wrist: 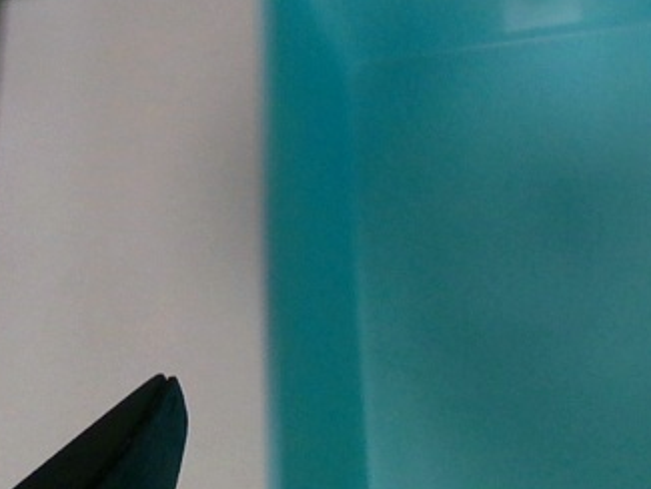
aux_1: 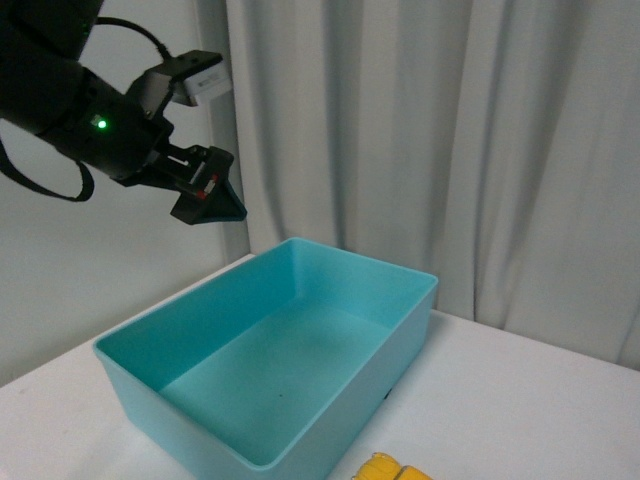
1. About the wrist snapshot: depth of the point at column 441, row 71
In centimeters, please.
36.6 centimetres.
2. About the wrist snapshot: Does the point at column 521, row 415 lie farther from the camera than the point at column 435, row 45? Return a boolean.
False
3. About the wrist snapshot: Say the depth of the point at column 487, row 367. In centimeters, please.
32.5 centimetres.
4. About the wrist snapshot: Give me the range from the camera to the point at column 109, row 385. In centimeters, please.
36.3 centimetres.
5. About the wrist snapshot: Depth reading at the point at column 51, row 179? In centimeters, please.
40.0 centimetres.
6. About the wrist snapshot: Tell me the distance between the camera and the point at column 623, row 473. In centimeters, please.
30.1 centimetres.
